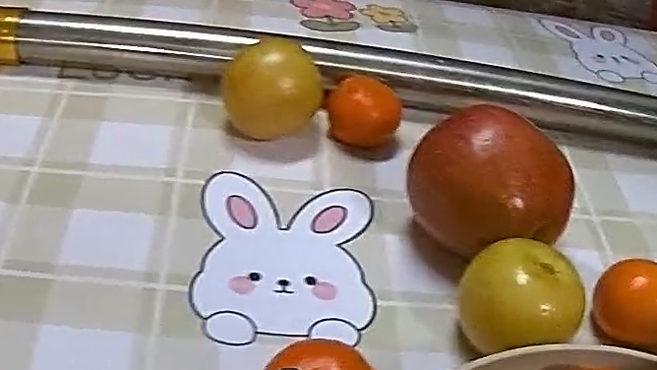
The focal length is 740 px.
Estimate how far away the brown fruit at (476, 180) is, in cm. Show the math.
Physical size ≈ 6.7 cm
Edge pixels: (407, 193), (569, 164)
Apparent size = √((569 - 407)² + (193 - 164)²) = 165 px
Distance from the camera = focal length × physical size / apparent size = 740 × 6.7 / 165 = 30.0 cm
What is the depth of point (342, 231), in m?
0.313
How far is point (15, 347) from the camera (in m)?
0.237
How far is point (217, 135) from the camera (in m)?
0.345
